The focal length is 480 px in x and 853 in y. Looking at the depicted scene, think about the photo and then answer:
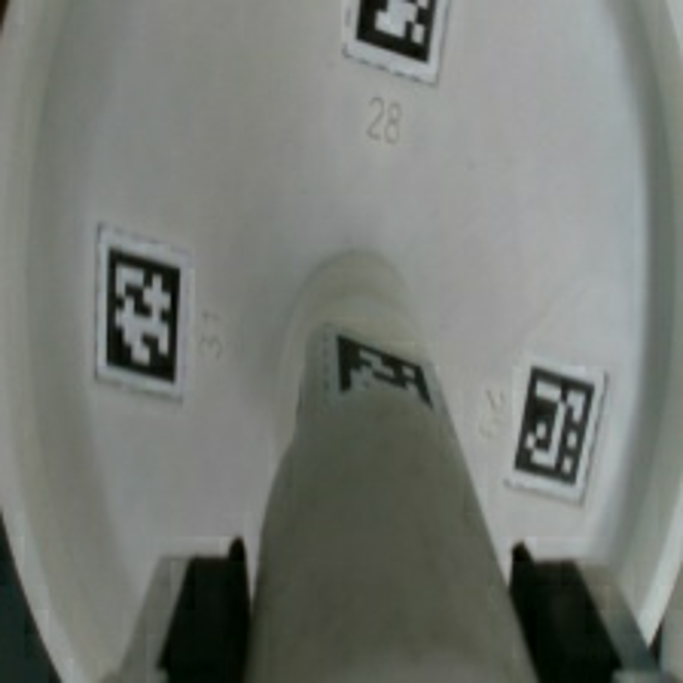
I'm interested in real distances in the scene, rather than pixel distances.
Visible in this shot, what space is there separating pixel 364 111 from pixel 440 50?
23 mm

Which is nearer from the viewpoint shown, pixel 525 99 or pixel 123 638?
pixel 525 99

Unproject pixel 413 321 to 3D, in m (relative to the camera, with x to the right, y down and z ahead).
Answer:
(0.020, -0.002, 0.141)

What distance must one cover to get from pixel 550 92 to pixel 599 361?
0.049 metres

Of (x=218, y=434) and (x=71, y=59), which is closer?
(x=71, y=59)

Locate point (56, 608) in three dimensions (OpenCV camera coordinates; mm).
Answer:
(-87, 46, 145)

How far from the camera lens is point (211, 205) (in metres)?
0.137

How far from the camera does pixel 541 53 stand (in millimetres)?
132

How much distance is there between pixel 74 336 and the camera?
0.142 meters

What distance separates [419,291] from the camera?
0.469ft

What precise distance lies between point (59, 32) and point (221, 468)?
8.0 centimetres

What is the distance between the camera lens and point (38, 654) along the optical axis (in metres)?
0.163

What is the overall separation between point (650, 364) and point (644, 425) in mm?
11

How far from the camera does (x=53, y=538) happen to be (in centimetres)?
14.7

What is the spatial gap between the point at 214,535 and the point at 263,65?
0.083m

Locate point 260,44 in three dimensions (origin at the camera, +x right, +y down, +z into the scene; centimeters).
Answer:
(-2.3, -4.4, 13.1)

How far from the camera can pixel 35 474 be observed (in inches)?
5.66

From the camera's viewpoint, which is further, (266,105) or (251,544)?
(251,544)

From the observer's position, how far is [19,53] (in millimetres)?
118

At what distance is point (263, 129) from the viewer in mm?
134

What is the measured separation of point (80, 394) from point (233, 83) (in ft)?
0.230
